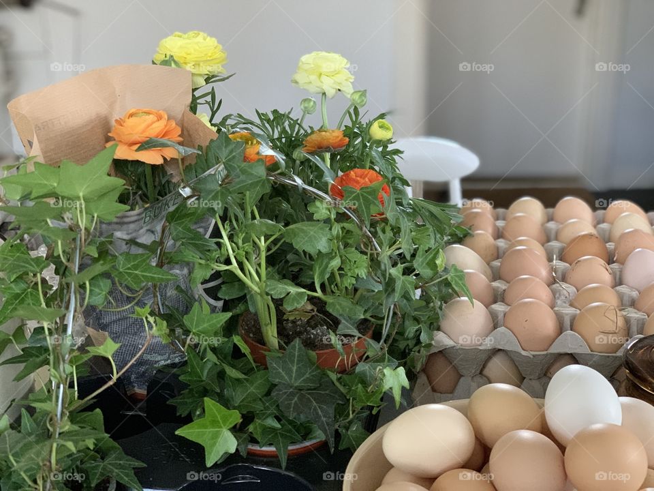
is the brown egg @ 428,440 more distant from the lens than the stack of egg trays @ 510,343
no

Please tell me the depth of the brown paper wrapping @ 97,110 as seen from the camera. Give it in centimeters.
70.0 cm

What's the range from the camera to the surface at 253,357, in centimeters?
72.6 cm

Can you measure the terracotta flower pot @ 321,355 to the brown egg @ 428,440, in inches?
3.9 in

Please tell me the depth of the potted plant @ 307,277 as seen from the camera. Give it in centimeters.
71.9 cm

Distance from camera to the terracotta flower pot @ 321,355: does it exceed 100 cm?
no

